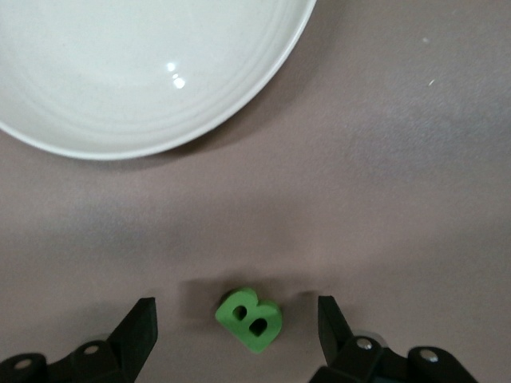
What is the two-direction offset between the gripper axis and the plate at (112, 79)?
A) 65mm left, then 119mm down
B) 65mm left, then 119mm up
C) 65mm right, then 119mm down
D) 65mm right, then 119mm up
B) 65mm left, then 119mm up
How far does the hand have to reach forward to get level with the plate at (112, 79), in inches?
0.5in
